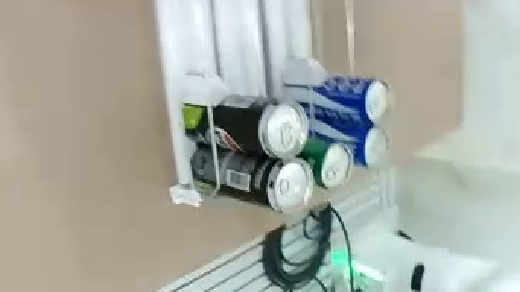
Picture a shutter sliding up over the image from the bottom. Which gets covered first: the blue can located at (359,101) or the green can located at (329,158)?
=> the green can
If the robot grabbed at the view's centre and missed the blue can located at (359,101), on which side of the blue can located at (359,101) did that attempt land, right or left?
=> left
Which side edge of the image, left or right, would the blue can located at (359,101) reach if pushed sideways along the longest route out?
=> left
